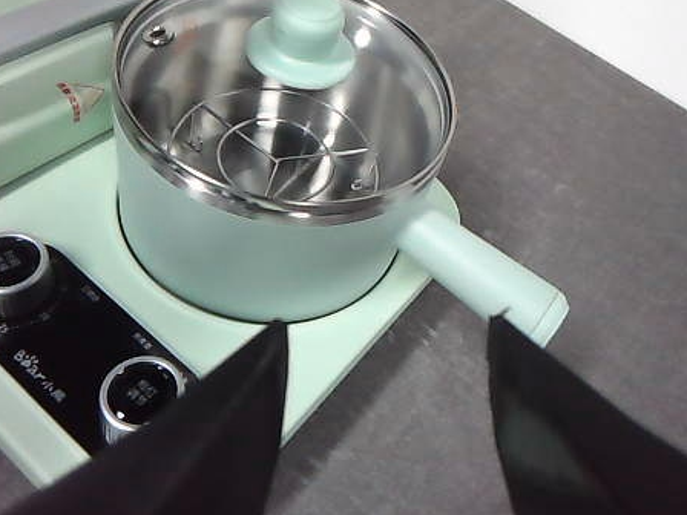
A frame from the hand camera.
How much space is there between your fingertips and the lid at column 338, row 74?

19.4cm

